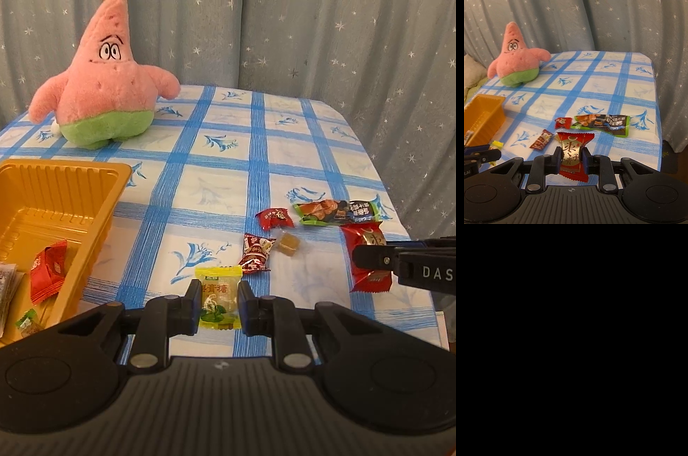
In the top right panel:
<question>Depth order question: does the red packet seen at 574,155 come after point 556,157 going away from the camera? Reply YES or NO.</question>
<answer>YES</answer>
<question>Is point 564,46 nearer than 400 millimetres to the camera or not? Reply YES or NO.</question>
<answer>NO</answer>
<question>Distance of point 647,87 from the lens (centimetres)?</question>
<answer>Roughly 30.1 centimetres from the viewpoint.</answer>
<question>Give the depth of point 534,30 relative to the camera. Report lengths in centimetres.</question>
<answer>The camera is 61.5 centimetres from point 534,30.</answer>
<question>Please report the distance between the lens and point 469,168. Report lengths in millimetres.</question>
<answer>The camera is 99 millimetres from point 469,168.</answer>
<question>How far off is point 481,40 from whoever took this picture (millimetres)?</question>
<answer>Around 800 millimetres.</answer>
